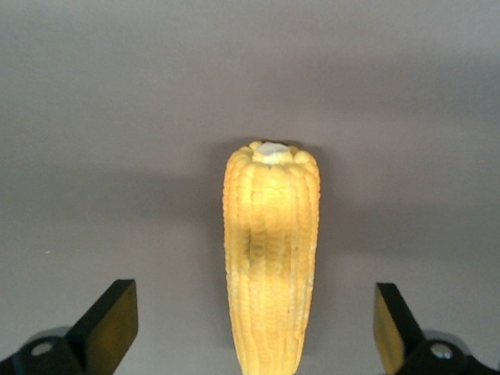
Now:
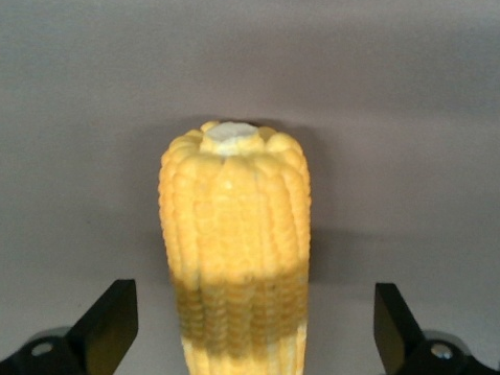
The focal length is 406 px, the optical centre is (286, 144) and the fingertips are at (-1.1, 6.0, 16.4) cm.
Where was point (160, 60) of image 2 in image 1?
[220, 89]
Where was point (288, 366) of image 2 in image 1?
[300, 306]
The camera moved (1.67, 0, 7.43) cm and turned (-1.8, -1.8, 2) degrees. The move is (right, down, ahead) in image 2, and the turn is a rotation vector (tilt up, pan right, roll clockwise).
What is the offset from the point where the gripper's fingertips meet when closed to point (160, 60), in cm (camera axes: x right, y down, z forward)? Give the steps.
In image 1: (220, 89)
Lens distortion: small
Corrected for the turn = (220, 89) rotated by (1.8, 1.8, -2) degrees = (231, 78)
Shift in x = 231 - 160 = 71 px
Pixels from centre = 231 - 286 = -55 px
Depth = (focal length * move right - pixels from centre * move ahead) / shift = (406 * 1.67 - (-55) * 7.43) / 71 = (678.02 - (-408.65)) / 71 = 1086.67 / 71 = 15.3 cm
Right of the camera = (x - centre x) * depth / focal length = (160 - 286) * 15.3 / 406 = -4.7 cm
Down from the camera = (y - centre y) * depth / focal length = (60 - 144) * 15.3 / 406 = -3.2 cm
From the fingertips = (right, down, depth) - fingertips = (-4.7, -3.2, 15.3) - (-1.1, 6.0, 16.4) = (-3.6, -9.2, -1.1) cm
Would closing now pinch that exact spot? no
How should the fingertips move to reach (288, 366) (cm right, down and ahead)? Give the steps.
In image 1: (300, 306)
Lens distortion: small
Corrected for the turn = (300, 306) rotated by (1.8, 1.8, -2) degrees = (318, 291)
Shift in y = 291 - 366 = -75 px
Pixels from centre = 291 - 144 = 147 px
Depth = (focal length * move down - pixels from centre * move ahead) / shift = (406 * 0 - 147 * 7.43) / (-75) = (0 - 1092.21) / (-75) = -1092.21 / (-75) = 14.6 cm
Right of the camera = (x - centre x) * depth / focal length = (288 - 286) * 14.6 / 406 = 0.1 cm
Down from the camera = (y - centre y) * depth / focal length = (366 - 144) * 14.6 / 406 = 8.0 cm
From the fingertips = (right, down, depth) - fingertips = (0.1, 8.0, 14.6) - (-1.1, 6.0, 16.4) = (1.2, 2.0, -1.8) cm
Would closing now pinch that exact spot? no
